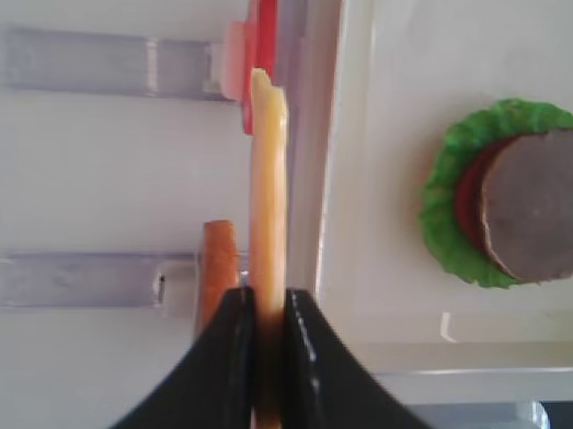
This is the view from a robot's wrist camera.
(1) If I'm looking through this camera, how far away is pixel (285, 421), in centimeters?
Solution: The camera is 10.7 cm from pixel (285, 421).
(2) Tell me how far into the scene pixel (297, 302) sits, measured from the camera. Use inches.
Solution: Estimated at 4.3 in.
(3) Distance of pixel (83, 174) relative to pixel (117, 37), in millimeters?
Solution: ~81 mm
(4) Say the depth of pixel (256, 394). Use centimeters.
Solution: Pixel (256, 394) sits about 10.5 cm away.
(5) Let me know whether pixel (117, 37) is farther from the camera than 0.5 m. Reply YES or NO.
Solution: NO
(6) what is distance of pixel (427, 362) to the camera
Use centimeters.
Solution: That's 36.0 cm.
